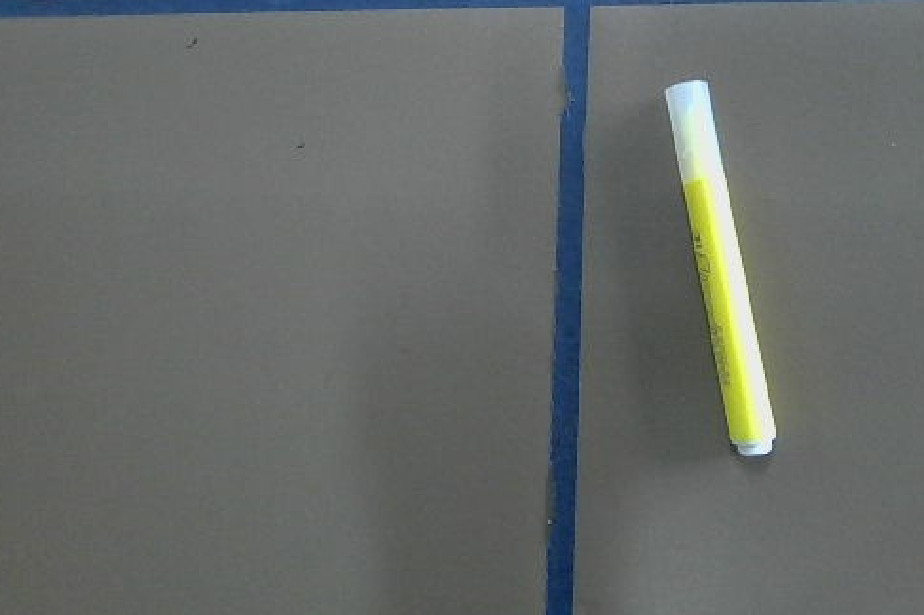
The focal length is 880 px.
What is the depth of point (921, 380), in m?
0.308
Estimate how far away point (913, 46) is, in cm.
31.8
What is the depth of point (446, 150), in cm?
34.1
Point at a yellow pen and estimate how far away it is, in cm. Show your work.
Pixel: (693, 126)
Endpoints: (682, 82), (756, 454)
Apparent size = √((756 − 682)² + (454 − 82)²) = 379 px
True size ≈ 13.3 cm
Depth = focal length × true size ÷ apparent size = 880 × 13.3 ÷ 379 = 30.9 cm
